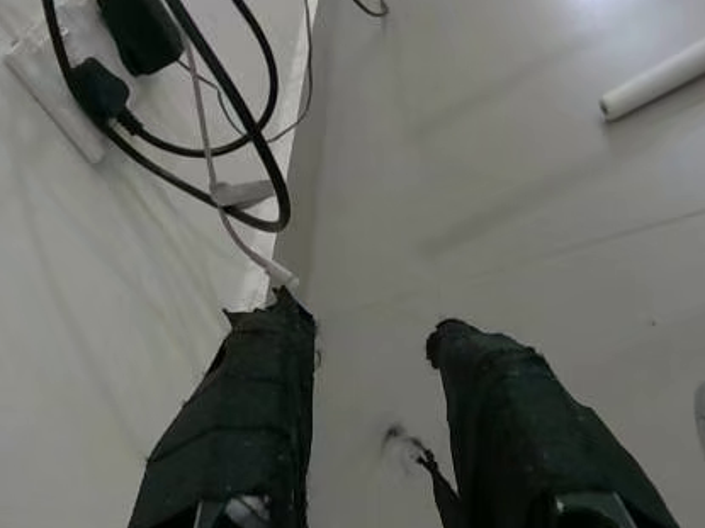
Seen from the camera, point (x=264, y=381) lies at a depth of 76mm.
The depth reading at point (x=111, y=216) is 431mm.
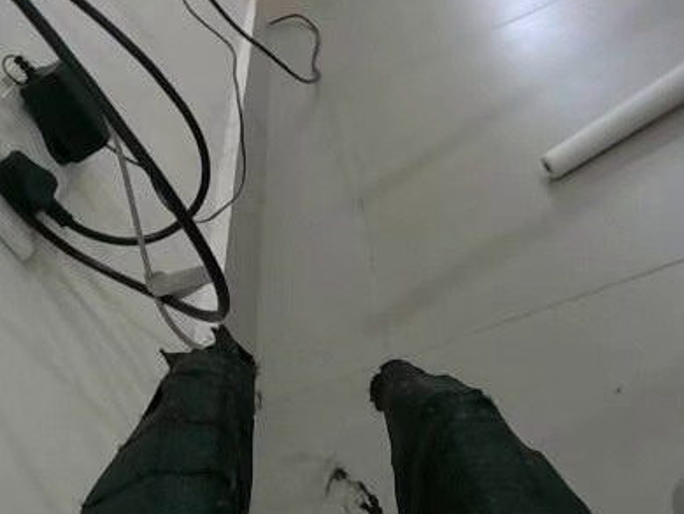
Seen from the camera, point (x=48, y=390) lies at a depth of 393mm.
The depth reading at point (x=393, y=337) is 651mm.
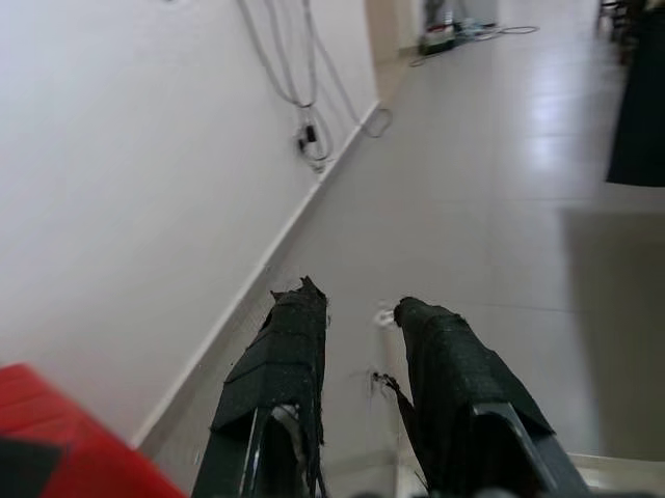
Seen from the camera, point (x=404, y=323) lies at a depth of 101mm.
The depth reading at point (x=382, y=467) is 885mm.
